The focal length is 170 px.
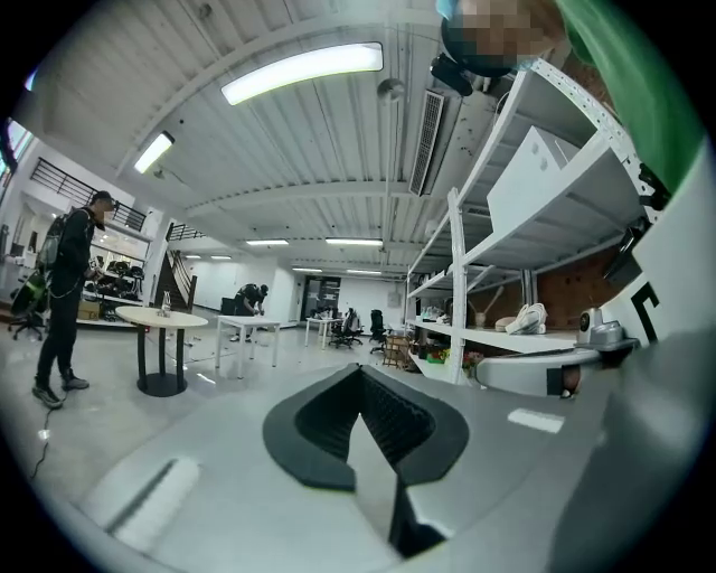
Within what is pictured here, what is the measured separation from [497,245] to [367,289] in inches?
207.52

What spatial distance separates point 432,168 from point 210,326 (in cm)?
632.2

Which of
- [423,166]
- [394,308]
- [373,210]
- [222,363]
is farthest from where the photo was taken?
[394,308]

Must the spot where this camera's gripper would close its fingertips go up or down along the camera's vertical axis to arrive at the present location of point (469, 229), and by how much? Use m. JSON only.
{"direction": "up", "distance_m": 0.527}

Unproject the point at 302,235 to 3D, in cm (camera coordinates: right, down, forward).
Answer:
(-136.8, -126.0, 421.3)

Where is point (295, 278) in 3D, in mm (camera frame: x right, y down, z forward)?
(-2164, -207, 5982)

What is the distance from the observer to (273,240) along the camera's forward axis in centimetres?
369.3

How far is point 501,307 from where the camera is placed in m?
1.305

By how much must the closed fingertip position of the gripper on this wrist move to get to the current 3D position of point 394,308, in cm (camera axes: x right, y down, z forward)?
(136.9, 81.1, 568.7)

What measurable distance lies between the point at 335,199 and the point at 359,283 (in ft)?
11.587

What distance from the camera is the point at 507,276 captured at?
1129mm

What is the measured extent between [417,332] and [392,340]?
1338 millimetres

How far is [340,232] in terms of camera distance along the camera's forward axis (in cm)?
391.0

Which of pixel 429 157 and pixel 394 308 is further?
pixel 394 308

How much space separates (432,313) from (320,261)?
4607mm

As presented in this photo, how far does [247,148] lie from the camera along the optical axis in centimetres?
158.9

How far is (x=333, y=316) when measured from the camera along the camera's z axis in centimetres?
540.2

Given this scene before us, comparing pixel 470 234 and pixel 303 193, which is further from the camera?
pixel 303 193

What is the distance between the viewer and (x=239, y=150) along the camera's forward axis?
160.5 cm

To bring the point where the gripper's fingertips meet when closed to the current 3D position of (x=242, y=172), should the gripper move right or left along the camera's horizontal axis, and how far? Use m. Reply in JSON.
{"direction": "left", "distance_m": 1.727}

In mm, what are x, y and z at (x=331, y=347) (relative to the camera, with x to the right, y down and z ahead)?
(-656, 1793, 4545)

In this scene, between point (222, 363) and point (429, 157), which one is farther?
point (222, 363)

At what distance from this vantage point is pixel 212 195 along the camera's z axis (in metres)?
2.464

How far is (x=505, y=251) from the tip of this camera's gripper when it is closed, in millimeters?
971

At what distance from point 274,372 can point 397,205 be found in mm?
3372

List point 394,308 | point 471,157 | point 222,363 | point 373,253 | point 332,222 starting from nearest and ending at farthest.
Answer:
point 471,157 < point 222,363 < point 332,222 < point 373,253 < point 394,308

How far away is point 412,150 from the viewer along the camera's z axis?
1619 millimetres
